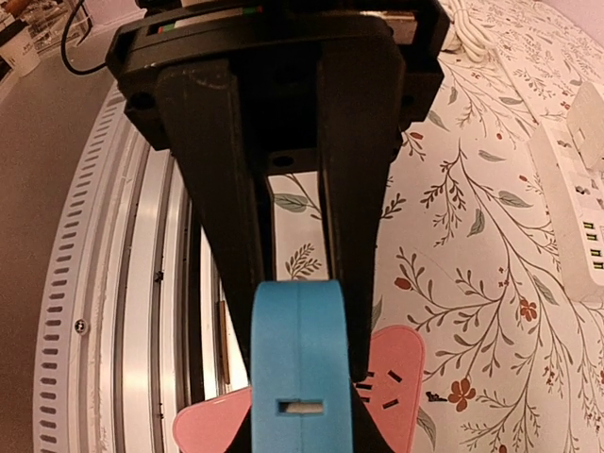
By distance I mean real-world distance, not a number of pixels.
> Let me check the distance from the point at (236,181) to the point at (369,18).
about 5.1 centimeters
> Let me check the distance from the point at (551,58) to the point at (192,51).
about 52.0 centimeters
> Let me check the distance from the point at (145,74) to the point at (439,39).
about 8.2 centimeters
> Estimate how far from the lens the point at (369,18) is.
about 6.6 centimeters
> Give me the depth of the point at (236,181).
about 6.6 centimeters
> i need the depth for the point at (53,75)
about 40.2 centimeters
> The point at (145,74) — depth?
about 6.7 centimeters
